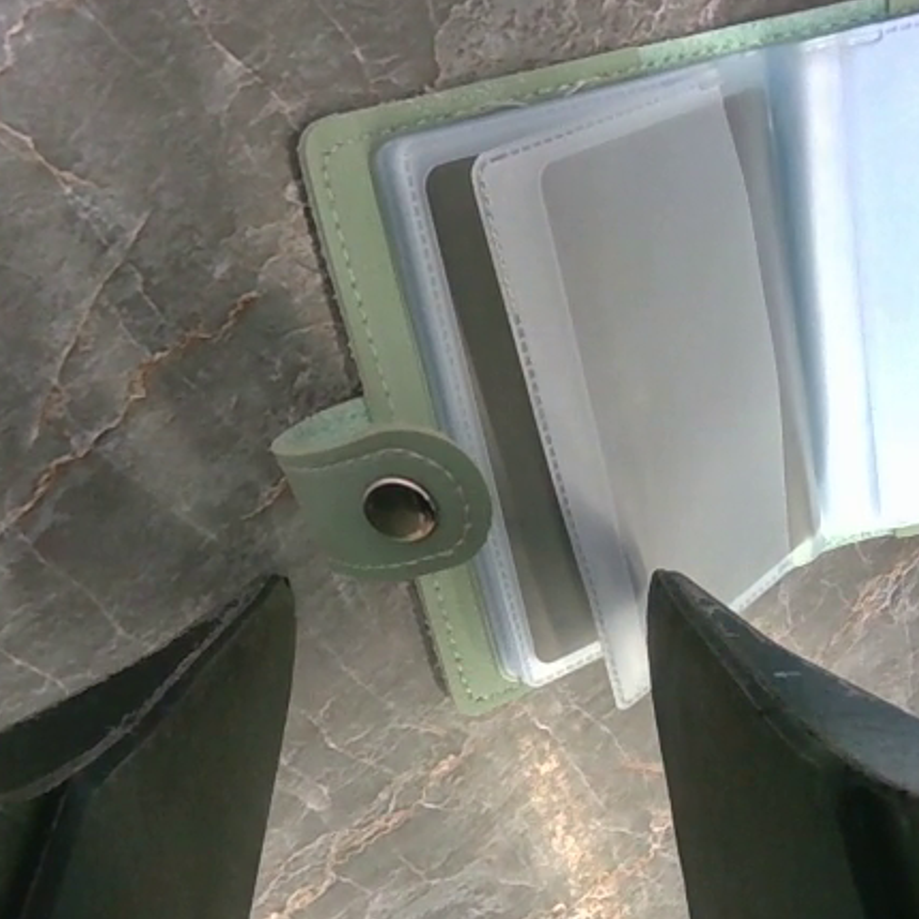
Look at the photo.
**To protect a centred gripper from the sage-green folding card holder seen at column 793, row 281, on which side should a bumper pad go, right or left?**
Right.

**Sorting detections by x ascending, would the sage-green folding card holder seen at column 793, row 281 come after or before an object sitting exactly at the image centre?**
After.

